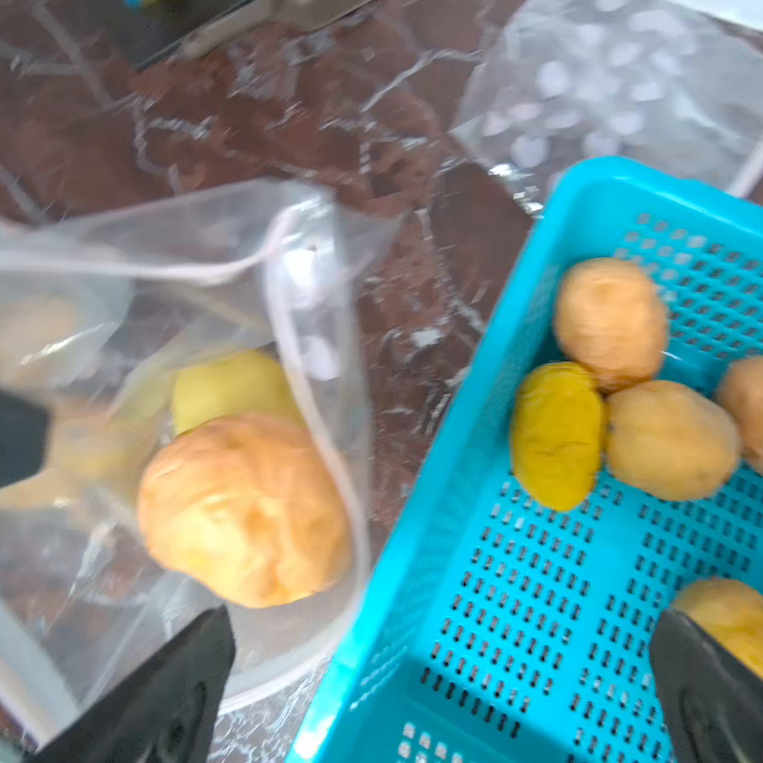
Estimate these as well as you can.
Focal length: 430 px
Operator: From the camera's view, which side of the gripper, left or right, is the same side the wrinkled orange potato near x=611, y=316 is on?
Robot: right
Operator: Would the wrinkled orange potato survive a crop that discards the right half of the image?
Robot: no
